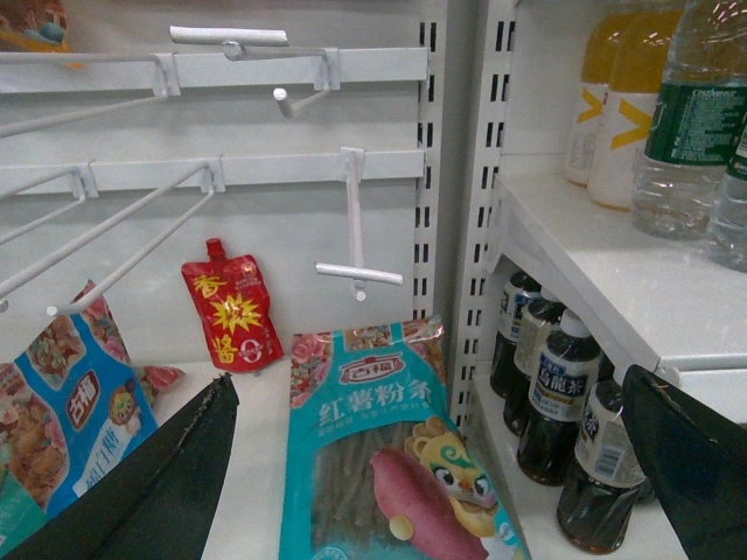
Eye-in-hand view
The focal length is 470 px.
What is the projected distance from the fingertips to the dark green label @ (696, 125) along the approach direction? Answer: 26.8 centimeters
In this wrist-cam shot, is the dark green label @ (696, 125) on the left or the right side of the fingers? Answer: right
